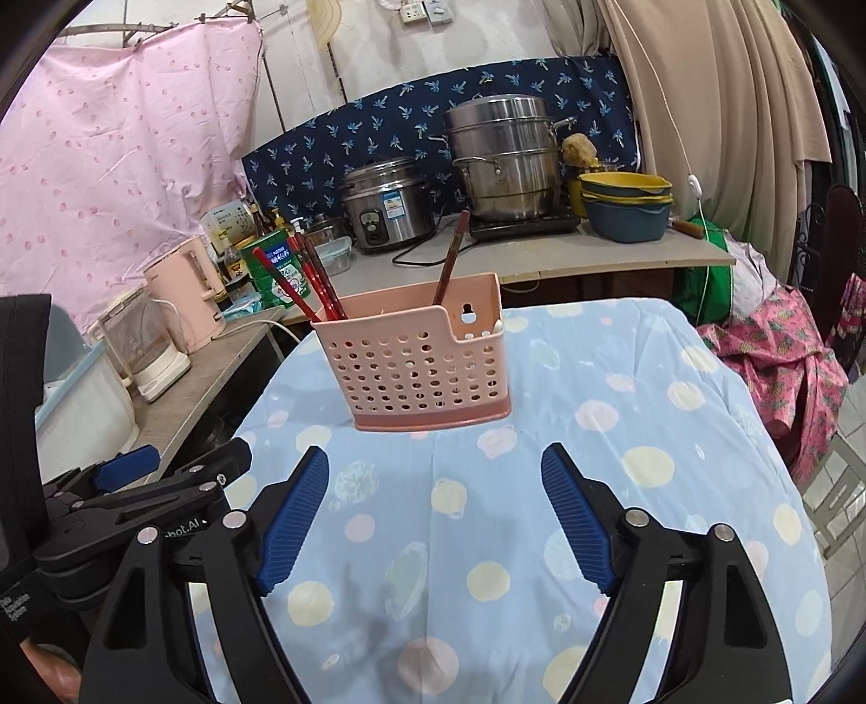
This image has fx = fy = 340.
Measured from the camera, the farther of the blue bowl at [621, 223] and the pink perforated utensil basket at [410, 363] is the blue bowl.
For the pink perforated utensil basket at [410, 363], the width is 18 cm.
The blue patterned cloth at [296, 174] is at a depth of 105 cm.
